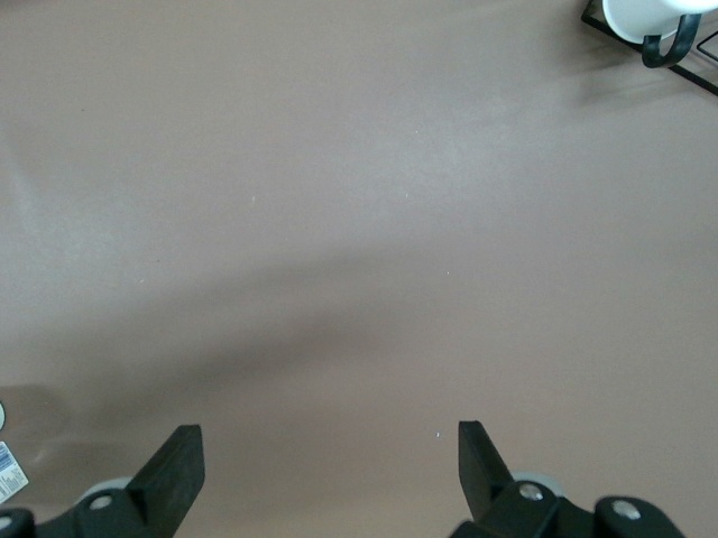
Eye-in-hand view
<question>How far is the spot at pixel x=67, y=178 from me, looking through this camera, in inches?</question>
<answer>21.7 in</answer>
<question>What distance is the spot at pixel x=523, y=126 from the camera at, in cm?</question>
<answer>52.1 cm</answer>
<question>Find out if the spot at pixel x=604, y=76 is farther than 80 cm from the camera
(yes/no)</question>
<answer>no</answer>
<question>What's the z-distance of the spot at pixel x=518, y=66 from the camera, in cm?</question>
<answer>51.1 cm</answer>
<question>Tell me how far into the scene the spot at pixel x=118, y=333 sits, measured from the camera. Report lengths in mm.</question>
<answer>579 mm</answer>
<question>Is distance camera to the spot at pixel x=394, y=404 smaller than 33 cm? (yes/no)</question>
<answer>no</answer>
